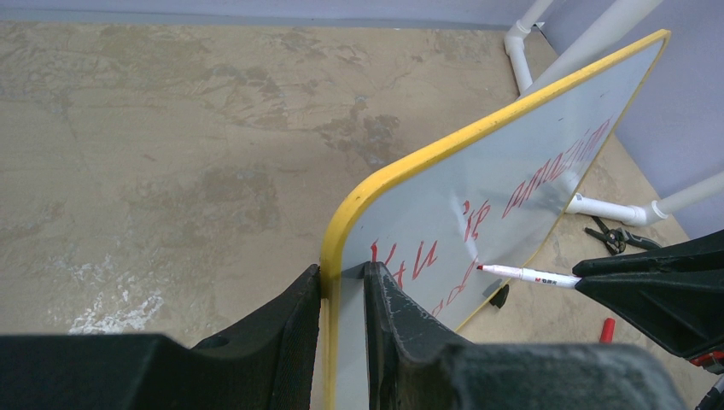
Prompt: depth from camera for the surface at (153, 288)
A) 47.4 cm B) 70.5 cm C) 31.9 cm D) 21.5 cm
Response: C

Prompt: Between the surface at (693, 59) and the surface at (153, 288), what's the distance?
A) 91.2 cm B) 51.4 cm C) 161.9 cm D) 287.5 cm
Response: A

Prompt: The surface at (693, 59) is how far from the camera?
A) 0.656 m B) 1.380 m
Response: A

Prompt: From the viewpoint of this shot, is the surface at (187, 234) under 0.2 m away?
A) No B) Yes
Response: A

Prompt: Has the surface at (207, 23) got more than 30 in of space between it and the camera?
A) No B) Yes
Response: A

